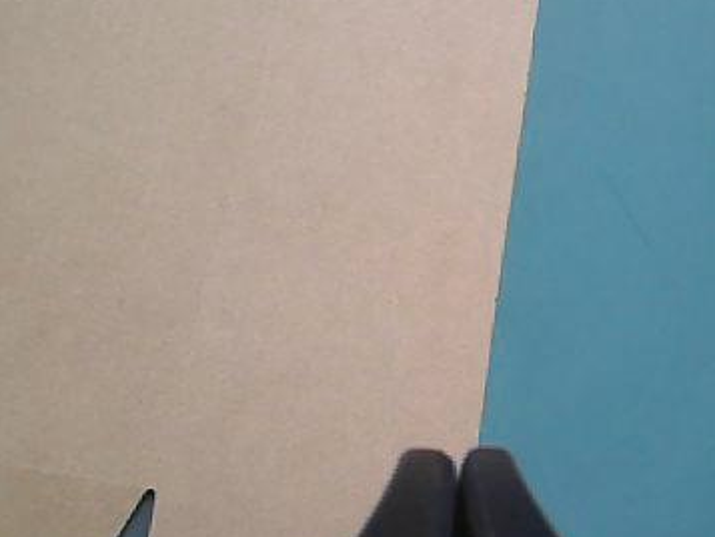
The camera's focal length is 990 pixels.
Point (517, 53) is at a depth of 39.2 cm.
A string stretched from point (601, 311) to point (247, 345) would measure 13.1 cm.
The camera sees point (189, 145) at a depth of 35.2 cm.
The estimated depth of point (255, 19) from the camera is 37.5 cm.
The z-distance from the camera to point (639, 327) is 36.2 cm.
The picture puts point (601, 311) at a depth of 36.2 cm.
The vector from point (189, 145) to point (525, 387) has a length of 14.6 cm.
The z-distance from the camera to point (247, 345) is 33.1 cm.
